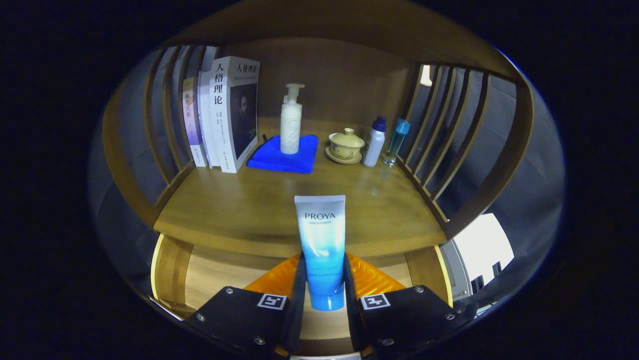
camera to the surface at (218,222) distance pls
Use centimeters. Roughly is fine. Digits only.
20
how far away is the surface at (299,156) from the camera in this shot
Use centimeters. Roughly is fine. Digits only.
33
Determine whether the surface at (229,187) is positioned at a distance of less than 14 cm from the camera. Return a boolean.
False
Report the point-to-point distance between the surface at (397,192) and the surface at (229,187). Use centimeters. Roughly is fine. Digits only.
32
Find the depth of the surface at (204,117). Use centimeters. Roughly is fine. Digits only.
20
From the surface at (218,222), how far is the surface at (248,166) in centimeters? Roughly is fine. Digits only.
15
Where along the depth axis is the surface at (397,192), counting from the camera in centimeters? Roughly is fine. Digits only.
31
